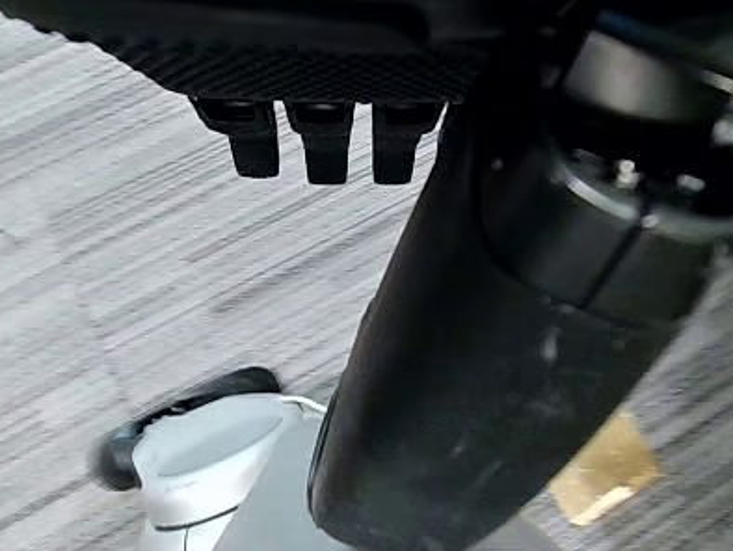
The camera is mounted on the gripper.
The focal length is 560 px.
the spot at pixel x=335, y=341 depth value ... 63.6 centimeters
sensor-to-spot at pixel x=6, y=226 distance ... 67.2 centimeters
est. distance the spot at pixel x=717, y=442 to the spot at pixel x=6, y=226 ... 83.5 centimeters
